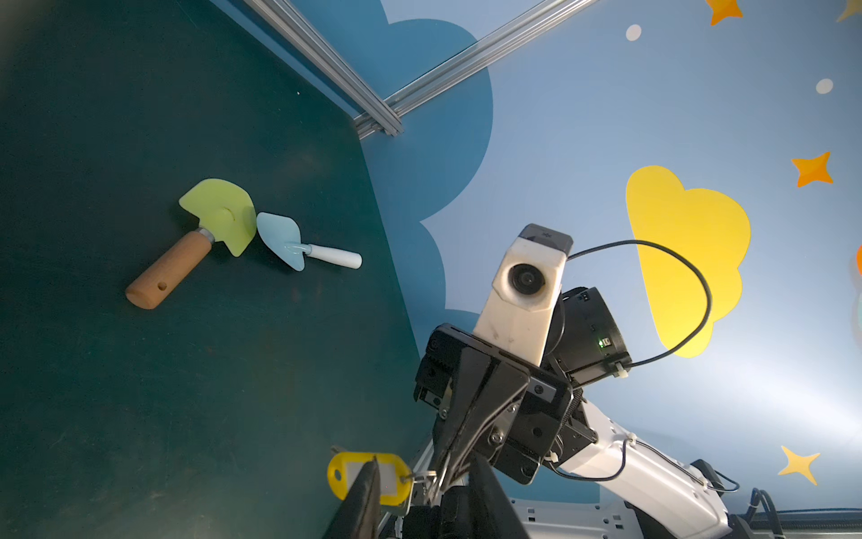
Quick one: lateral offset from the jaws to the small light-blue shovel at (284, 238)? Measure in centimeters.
Left: 18.0cm
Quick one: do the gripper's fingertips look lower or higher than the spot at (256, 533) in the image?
Higher
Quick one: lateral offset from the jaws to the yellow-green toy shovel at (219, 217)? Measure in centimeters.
Left: 21.1cm
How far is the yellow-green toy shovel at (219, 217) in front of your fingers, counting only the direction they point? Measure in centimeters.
25.9cm
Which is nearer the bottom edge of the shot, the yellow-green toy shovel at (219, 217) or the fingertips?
The fingertips
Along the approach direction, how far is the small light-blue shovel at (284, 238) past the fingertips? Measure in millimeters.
330mm
